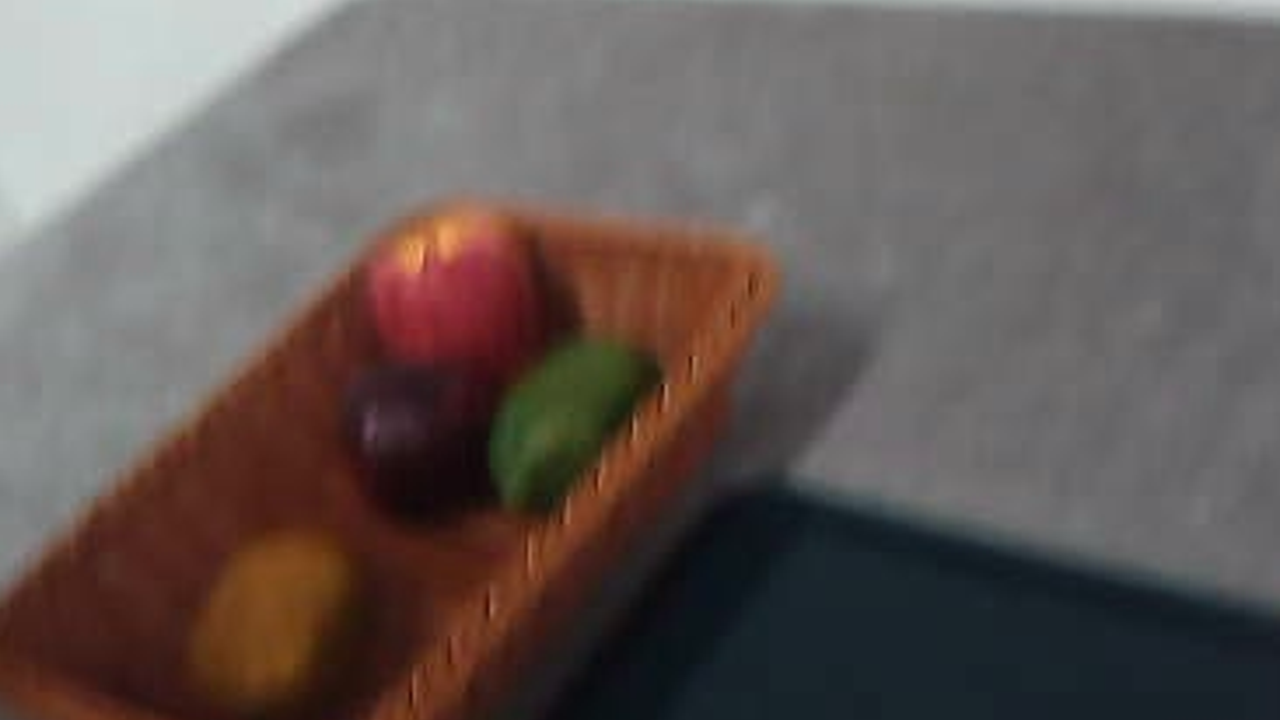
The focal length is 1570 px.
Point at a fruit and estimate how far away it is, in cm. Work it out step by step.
Location: (571, 400)
Edges: (497, 486), (623, 344)
Span in pixels = √((623 - 497)² + (486 - 344)²) = 190 px
True span ≈ 6.9 cm
Depth = focal length · true span / span in pixels = 1570 · 6.9 / 190 = 57.0 cm
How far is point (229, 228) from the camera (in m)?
0.85
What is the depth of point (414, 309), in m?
0.61
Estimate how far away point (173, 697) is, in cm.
58.0
